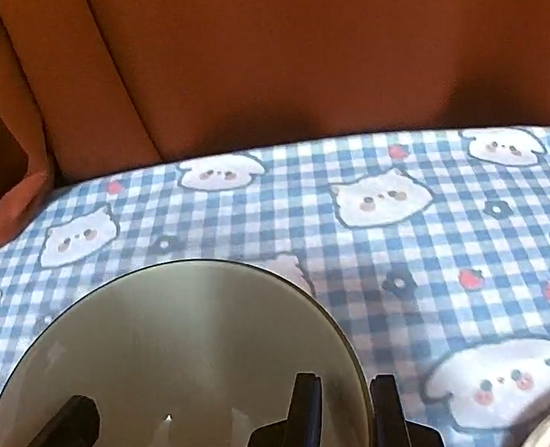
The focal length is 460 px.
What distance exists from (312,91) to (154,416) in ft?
1.369

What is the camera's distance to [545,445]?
0.709 ft

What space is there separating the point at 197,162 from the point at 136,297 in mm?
414

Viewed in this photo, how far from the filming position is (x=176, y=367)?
0.145m

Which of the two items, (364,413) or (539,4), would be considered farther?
(539,4)

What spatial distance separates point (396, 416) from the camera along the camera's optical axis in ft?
0.300

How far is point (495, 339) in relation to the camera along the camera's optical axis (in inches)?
12.61

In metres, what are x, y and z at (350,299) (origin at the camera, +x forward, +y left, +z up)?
(0.370, -0.062, -0.062)

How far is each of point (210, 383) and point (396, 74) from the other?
43.1 cm

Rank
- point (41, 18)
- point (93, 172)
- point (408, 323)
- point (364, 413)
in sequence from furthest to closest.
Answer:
point (93, 172), point (41, 18), point (408, 323), point (364, 413)

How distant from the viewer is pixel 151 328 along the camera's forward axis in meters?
0.144

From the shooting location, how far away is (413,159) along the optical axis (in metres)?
0.496

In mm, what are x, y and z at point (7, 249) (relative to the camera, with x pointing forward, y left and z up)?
(495, 333, -22)

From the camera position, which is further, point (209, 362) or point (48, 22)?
point (48, 22)

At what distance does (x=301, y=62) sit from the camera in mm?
468

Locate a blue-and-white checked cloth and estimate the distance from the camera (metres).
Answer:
(529, 241), 0.386 metres

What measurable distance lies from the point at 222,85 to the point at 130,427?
40.5cm

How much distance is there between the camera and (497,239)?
39.5cm
